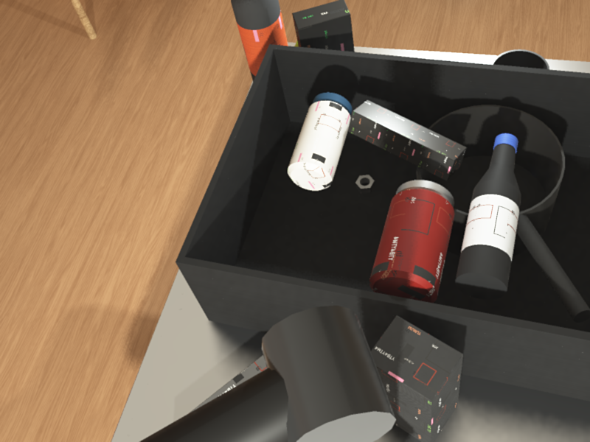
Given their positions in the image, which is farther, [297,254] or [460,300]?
[297,254]

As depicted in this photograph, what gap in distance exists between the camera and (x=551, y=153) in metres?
1.006

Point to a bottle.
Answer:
(491, 226)

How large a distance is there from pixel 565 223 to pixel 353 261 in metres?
0.314

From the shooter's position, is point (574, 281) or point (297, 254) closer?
point (574, 281)

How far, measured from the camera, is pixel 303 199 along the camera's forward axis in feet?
3.704

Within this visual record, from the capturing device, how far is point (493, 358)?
865mm

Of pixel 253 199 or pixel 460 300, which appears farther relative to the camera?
pixel 253 199

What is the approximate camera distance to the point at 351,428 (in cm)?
38.5

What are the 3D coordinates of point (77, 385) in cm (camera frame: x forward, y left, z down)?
(177.7, 54.7, 41.5)

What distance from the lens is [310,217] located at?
1.107 meters

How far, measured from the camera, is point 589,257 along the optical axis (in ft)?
3.270

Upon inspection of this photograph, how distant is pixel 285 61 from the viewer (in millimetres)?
1106

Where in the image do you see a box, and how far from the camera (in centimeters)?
(407, 140), 96.1 centimeters

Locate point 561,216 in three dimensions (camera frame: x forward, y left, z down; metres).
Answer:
(1.040, -0.393, -0.006)

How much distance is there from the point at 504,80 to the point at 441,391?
18.78 inches

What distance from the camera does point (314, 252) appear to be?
1070mm

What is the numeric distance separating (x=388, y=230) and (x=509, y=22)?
1627mm

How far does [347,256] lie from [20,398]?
1130mm
